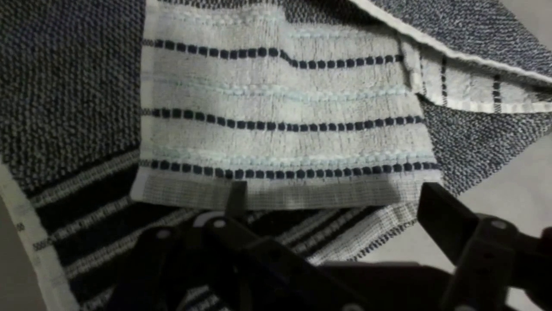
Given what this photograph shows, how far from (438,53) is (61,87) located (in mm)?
235

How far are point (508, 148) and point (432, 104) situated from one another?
2.32 inches

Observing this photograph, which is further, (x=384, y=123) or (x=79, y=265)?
(x=384, y=123)

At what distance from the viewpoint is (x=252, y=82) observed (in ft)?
0.623

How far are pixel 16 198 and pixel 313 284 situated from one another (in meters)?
0.164

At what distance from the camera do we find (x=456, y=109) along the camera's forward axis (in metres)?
0.214

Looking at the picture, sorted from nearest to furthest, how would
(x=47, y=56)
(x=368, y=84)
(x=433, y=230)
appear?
(x=433, y=230) → (x=47, y=56) → (x=368, y=84)

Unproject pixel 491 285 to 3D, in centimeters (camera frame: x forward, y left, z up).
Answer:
(7.8, -5.3, -3.2)

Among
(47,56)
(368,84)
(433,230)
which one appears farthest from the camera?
(368,84)

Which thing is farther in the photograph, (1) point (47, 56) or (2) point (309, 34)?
(2) point (309, 34)

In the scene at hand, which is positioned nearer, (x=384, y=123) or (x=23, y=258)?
(x=23, y=258)

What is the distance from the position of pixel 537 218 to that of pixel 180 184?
10.60 inches

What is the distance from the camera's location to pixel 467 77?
0.712ft

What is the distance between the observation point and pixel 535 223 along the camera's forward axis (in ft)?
0.809

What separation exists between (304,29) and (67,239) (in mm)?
185

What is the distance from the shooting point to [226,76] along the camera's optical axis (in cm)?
18.9

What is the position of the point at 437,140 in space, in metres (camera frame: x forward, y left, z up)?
(0.207, -0.106, 0.011)

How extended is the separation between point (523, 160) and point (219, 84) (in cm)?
24.2

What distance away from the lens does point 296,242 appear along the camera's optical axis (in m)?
0.182

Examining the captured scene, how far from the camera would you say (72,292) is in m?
0.160

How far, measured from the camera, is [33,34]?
6.82 inches

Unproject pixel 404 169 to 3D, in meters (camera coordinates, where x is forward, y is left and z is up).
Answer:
(0.196, -0.080, -0.008)

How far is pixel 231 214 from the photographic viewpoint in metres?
0.127
